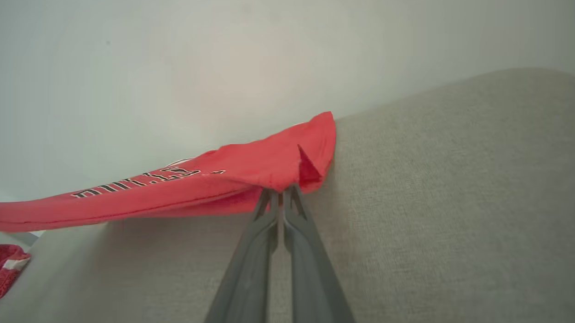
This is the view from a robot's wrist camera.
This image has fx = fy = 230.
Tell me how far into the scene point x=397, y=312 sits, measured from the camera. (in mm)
~139 mm
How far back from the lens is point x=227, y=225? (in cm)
~26.3 cm
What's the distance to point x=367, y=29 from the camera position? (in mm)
~397 mm
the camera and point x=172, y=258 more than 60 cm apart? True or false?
False
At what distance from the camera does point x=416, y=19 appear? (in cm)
~38.1 cm
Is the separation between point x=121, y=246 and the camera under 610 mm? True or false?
True
